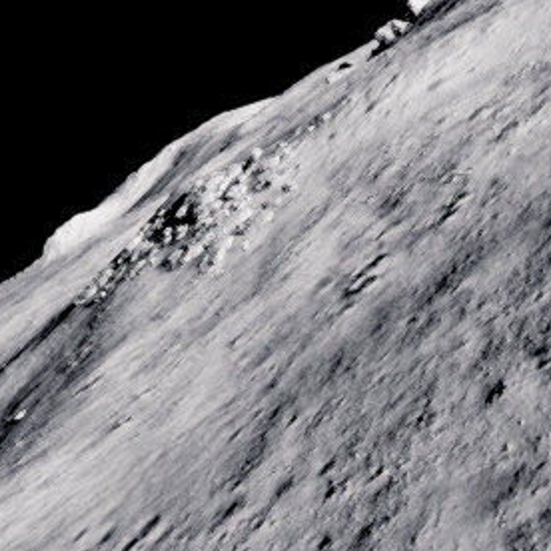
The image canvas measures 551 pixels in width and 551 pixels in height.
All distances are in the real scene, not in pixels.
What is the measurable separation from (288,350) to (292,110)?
1594 inches

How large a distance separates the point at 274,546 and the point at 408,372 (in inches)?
184

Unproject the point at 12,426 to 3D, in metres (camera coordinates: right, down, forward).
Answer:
(-11.23, 6.46, 25.27)

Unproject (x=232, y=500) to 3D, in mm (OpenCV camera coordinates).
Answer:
(-926, 4622, 12748)

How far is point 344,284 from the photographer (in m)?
19.2

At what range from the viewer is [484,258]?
53.5 ft

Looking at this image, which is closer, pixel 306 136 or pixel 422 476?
pixel 422 476

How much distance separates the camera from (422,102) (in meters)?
28.8

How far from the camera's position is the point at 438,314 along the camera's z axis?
15127mm

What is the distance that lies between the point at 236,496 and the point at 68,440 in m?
9.08

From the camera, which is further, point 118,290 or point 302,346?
point 118,290

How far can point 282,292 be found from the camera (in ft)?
69.5

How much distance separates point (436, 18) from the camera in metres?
60.0

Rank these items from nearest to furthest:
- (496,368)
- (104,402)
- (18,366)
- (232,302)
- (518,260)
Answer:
(496,368) < (518,260) < (104,402) < (232,302) < (18,366)

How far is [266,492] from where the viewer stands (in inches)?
490

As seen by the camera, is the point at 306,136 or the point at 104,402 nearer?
the point at 104,402

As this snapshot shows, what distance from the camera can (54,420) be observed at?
22.0 m

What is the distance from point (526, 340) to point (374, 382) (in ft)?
9.67

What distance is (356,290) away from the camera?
18.5 m

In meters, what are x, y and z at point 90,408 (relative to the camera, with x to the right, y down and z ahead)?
(-6.54, 4.71, 21.35)

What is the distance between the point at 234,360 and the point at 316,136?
16.8 m

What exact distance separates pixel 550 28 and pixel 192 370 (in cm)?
2019

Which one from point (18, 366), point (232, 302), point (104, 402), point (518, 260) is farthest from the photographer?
point (18, 366)
